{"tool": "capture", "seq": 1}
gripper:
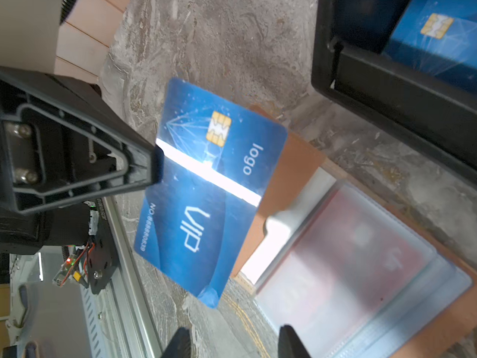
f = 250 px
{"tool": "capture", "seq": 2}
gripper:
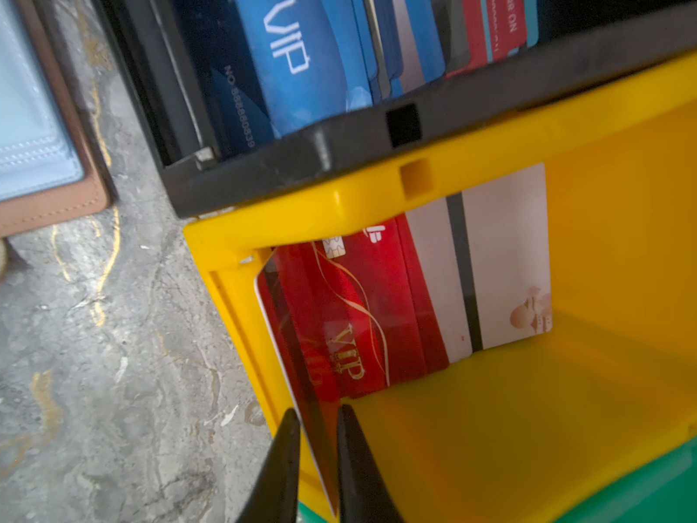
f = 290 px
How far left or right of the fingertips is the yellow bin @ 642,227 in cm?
Around 13.4 cm right.
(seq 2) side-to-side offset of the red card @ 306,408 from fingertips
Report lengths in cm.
0.2 cm left, approximately.
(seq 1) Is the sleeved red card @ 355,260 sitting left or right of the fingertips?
right
